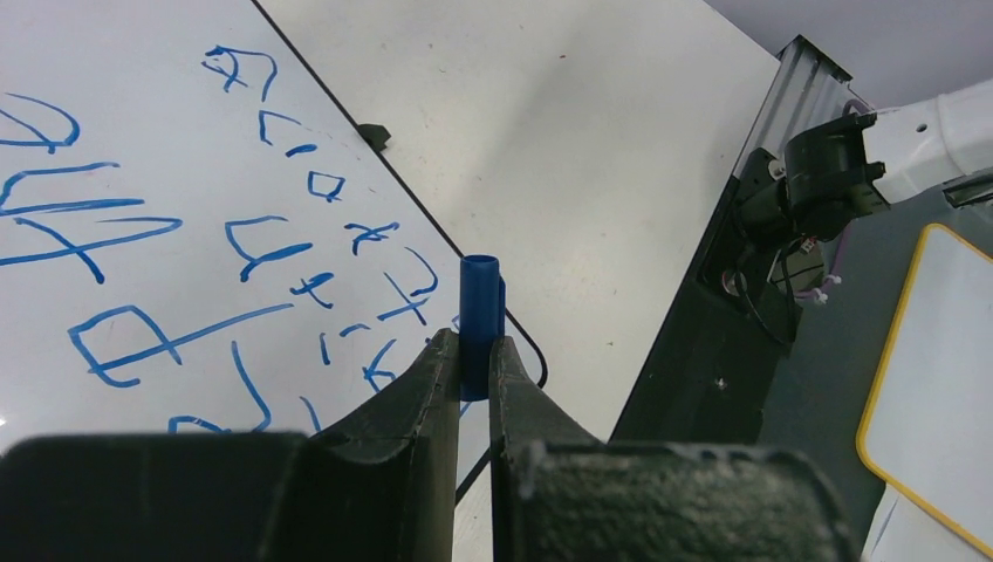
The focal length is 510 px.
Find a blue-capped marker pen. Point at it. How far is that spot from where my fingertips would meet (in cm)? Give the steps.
Where the fingertips would meet: pixel (476, 344), depth: about 14.9 cm
Blue-capped marker pen: pixel (480, 283), depth: about 13.7 cm
Forward = object depth - fingertip depth = 13.7 - 14.9 = -1.2 cm
Right of the fingertips: about 0.2 cm
Down from the fingertips: about -1.8 cm
Distance = sqrt(forward^2 + right^2 + down^2) = sqrt((-1.2)^2 + 0.2^2 + (-1.8)^2) = 2.2 cm
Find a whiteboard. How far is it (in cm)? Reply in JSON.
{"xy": [925, 438], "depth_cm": 53.0}
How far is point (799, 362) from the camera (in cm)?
51.8
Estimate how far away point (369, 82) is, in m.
0.46
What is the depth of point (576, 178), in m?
0.50
